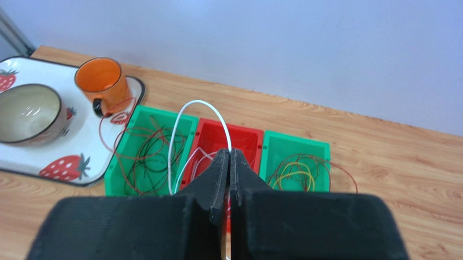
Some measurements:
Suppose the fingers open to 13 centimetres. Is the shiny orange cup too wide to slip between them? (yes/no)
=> No.
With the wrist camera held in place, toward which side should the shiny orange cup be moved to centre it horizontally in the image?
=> Right.
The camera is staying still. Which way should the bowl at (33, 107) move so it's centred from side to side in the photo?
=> Right.
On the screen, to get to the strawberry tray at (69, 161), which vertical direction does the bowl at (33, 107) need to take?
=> Down.
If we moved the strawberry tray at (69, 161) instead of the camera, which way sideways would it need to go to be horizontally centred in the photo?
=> Right.
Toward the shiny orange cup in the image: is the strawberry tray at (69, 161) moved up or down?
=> Up.
